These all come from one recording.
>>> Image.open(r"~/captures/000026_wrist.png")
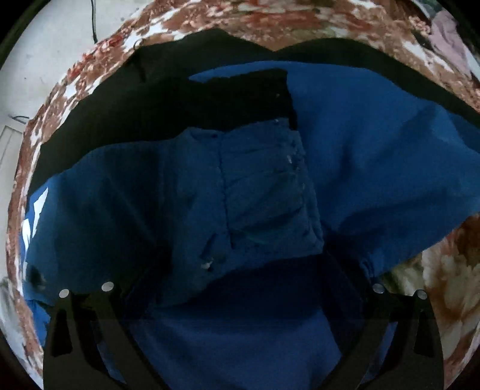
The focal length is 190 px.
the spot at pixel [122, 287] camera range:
2.6 inches.
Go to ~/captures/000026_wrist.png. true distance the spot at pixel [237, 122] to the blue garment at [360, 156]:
3.2 inches.
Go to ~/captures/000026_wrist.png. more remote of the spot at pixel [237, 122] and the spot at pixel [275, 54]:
The spot at pixel [275, 54].
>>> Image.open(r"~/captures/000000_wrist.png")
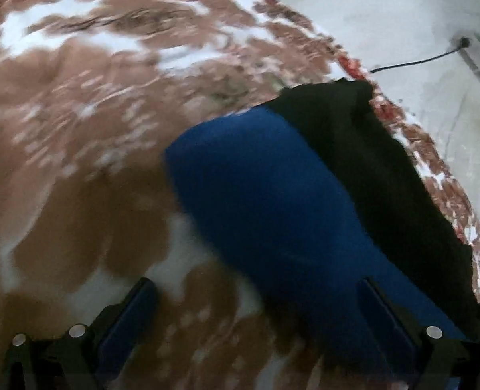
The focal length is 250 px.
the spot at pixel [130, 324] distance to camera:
3.0 inches.
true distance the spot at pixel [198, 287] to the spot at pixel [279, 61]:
15.2 inches.
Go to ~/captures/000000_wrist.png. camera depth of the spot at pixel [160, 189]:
5.2 inches.
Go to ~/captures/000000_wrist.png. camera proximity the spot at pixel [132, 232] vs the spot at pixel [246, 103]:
The spot at pixel [132, 232].
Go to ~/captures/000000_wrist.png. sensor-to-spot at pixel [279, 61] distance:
14.6 inches.
